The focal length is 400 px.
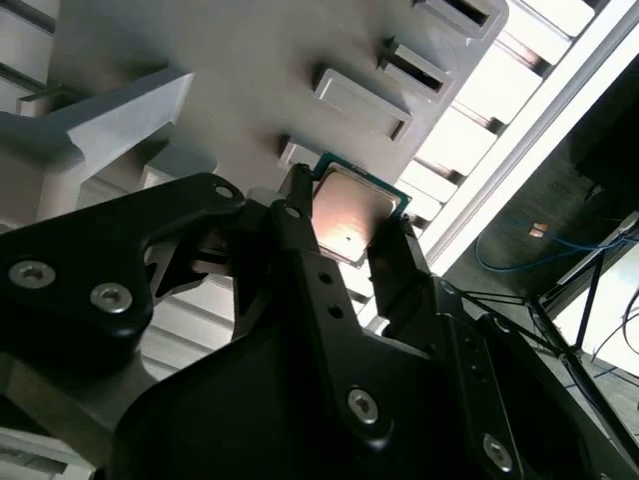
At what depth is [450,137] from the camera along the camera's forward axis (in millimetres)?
252

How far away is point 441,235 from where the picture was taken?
0.29 metres

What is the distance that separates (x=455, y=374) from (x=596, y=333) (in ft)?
4.94

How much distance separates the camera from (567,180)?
1.16 meters

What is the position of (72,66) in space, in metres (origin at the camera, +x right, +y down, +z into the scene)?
(-0.144, -0.100, 0.229)

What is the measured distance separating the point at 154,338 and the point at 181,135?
19.3 cm

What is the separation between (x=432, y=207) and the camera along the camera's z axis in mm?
277

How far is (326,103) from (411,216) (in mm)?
102

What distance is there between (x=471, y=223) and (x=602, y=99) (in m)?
1.05

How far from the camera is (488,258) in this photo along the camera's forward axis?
1.31m

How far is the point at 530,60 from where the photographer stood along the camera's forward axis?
228 millimetres

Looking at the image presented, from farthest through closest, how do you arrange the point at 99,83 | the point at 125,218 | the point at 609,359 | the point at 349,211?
the point at 609,359, the point at 99,83, the point at 349,211, the point at 125,218

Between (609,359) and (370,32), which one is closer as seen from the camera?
(370,32)

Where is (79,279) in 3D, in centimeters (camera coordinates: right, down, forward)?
(-4.0, 0.7, 6.6)

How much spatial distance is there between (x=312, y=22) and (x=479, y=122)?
0.12 m

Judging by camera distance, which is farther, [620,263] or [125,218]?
[620,263]

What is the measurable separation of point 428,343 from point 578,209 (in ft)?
4.42

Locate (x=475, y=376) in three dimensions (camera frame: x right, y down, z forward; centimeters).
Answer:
(3.3, 2.9, 8.3)

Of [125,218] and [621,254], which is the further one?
[621,254]

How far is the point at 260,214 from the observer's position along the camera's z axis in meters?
0.11

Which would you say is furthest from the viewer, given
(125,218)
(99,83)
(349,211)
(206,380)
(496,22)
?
(99,83)

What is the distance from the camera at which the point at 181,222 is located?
0.09m

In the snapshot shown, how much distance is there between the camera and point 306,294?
0.08 metres
